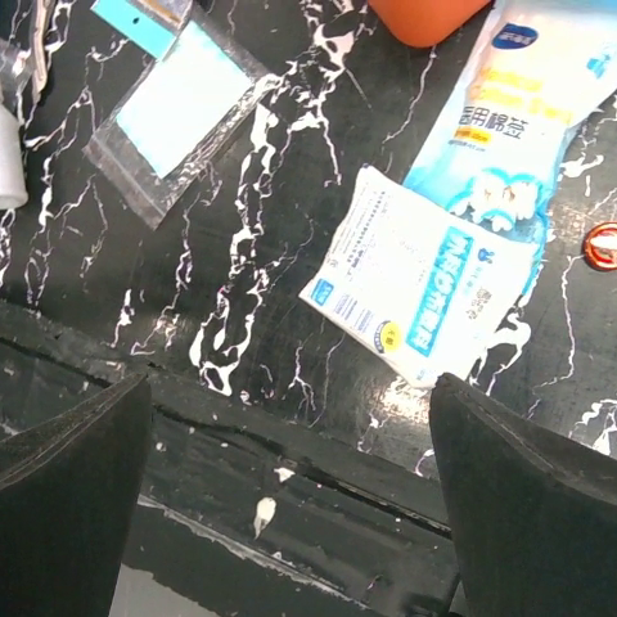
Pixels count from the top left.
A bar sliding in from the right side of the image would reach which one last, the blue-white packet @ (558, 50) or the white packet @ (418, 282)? the white packet
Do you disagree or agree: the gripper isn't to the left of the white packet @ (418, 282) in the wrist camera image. disagree
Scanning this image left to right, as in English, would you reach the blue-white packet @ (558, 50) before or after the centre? after
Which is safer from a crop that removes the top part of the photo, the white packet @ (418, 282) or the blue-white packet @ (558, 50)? the white packet
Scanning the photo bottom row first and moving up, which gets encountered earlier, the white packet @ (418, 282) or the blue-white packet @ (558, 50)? the white packet
